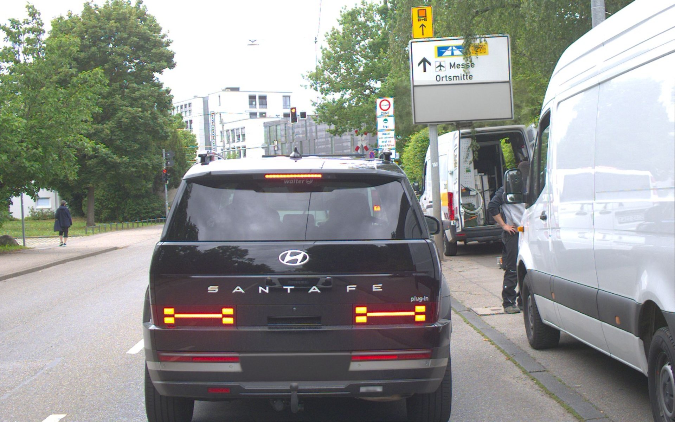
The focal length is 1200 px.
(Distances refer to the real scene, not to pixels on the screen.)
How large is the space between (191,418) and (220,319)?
1085 millimetres

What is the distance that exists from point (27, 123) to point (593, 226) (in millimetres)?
27158

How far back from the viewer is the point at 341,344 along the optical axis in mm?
6599

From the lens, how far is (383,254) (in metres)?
6.65

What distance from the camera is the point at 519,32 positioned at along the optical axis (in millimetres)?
27033

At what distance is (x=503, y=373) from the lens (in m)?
9.90

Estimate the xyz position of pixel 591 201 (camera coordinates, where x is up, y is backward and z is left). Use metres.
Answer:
(0.04, -8.31, -1.77)

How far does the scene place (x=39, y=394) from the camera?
29.6 feet

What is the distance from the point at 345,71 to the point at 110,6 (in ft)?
41.3

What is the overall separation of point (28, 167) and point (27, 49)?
11.7 ft

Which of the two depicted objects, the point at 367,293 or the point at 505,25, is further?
the point at 505,25

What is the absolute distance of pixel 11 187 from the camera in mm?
37219

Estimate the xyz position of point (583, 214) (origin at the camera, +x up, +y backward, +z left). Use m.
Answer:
(-0.05, -8.44, -1.74)

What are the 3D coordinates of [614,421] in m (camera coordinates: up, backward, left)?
(-1.37, -7.74, -1.79)

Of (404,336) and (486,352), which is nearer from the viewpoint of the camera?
(404,336)

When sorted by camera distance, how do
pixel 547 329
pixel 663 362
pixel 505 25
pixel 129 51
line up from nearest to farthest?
pixel 663 362 → pixel 547 329 → pixel 505 25 → pixel 129 51

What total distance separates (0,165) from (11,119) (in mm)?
1347

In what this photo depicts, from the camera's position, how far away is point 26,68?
117 feet

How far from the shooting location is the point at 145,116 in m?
58.9

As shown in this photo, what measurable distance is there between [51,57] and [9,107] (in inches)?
134

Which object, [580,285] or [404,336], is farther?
[580,285]

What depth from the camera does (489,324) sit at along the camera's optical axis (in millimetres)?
13261

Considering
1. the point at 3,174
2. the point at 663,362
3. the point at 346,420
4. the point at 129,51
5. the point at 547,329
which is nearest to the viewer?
the point at 663,362
